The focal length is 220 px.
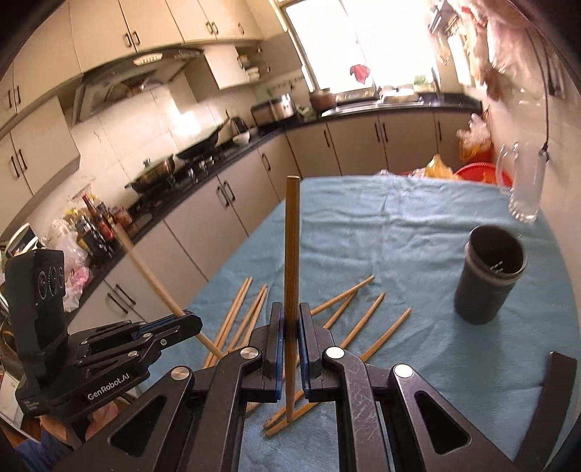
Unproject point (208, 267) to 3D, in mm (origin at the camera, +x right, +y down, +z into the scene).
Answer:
(-414, 88, 1139)

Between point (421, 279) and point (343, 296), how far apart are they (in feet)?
0.39

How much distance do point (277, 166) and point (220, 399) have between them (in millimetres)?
1602

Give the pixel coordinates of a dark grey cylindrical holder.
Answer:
[488,275]

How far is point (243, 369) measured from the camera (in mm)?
71

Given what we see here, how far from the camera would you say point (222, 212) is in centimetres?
117.8

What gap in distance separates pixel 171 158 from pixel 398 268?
1240 mm

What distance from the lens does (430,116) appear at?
93.1 centimetres

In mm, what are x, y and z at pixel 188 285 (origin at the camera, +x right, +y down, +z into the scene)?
(-491, 175, 1040)

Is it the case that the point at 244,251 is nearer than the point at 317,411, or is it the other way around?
the point at 317,411

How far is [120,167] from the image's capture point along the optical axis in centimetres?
106.3

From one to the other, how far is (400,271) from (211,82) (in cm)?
173.9

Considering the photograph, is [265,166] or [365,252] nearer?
[365,252]

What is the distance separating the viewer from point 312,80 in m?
1.61

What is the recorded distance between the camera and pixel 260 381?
69 mm

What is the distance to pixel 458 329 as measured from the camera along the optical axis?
20.3 cm

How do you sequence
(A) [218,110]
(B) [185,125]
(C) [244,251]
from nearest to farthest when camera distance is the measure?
1. (C) [244,251]
2. (B) [185,125]
3. (A) [218,110]

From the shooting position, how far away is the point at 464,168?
2.145 feet
